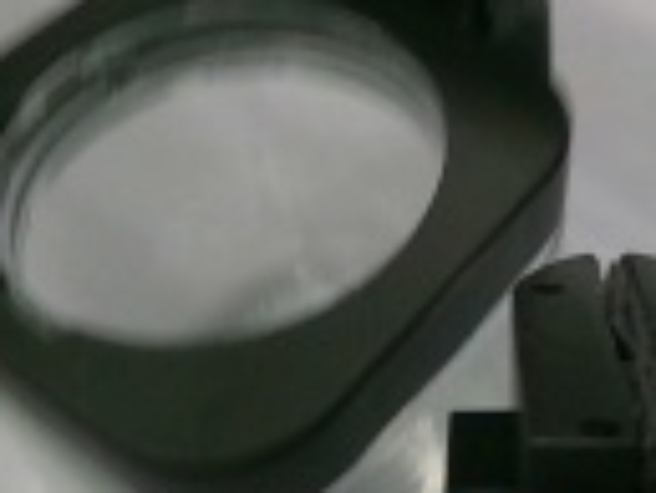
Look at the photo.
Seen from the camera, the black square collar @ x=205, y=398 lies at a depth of 11.7 cm.
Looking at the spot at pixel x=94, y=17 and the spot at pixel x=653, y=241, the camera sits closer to the spot at pixel x=94, y=17.
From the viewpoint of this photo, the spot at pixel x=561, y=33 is 26.3 cm away.
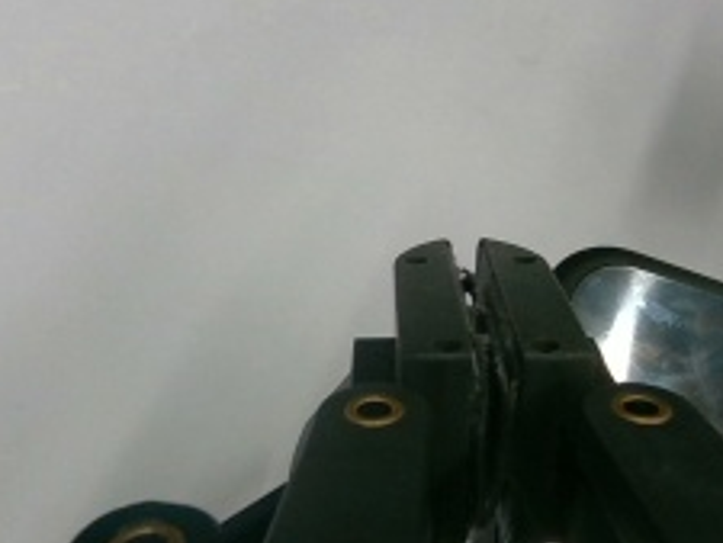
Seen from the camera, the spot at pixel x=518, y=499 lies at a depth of 8.3 cm.
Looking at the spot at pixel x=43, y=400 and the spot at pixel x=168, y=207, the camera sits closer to the spot at pixel x=43, y=400.
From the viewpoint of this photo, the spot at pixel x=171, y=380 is 19.1 cm away.
